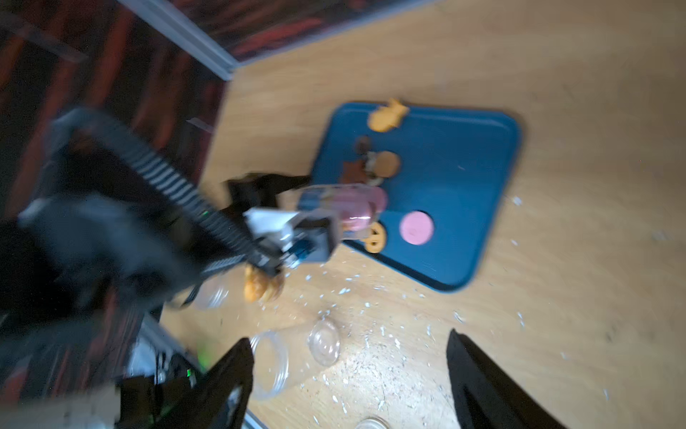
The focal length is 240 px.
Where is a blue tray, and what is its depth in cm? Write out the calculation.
Pixel: (456, 148)
Edge pixels: (380, 261), (432, 107)
Size in the image = sqrt((432 - 380)**2 + (261 - 107)**2) = 163 px
Physical size ~ 22.2 cm
Depth = focal length * physical size / size in the image = 240 * 22.2 / 163 = 32.7 cm
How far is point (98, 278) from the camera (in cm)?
16.2
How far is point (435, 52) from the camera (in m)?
0.377
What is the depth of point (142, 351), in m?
0.643
